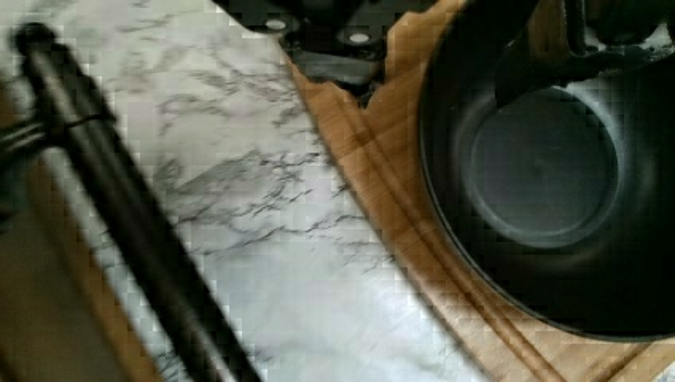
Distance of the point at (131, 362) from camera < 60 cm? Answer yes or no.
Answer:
yes
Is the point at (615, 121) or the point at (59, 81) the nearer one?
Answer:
point at (59, 81)
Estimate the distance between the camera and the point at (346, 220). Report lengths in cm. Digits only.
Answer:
27.5
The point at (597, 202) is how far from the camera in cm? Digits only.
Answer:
27.1
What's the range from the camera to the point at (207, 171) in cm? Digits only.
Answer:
27.4
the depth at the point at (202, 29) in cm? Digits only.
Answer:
28.9
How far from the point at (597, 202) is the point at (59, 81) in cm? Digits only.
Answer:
26.6
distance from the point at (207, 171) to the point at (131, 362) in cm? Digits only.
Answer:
10.3
